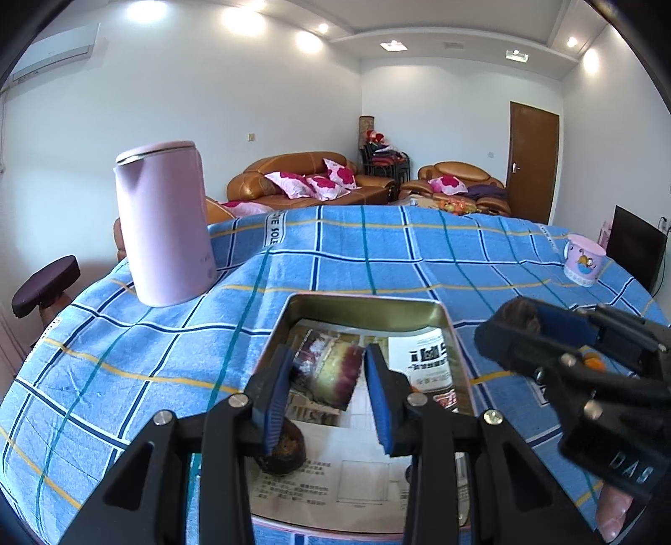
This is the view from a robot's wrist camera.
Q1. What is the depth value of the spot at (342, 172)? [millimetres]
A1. The z-distance from the camera to the spot at (342, 172) is 2937 millimetres.

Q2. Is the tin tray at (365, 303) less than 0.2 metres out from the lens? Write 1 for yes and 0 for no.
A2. 0

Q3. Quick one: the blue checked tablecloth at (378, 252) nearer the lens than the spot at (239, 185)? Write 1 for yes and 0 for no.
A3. 1

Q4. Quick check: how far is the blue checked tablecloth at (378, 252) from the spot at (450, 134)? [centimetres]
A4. The distance of the blue checked tablecloth at (378, 252) from the spot at (450, 134) is about 412.5 centimetres.

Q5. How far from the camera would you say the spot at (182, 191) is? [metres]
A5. The spot at (182, 191) has a depth from the camera of 0.268 metres.

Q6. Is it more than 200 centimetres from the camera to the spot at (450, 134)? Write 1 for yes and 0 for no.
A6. 1

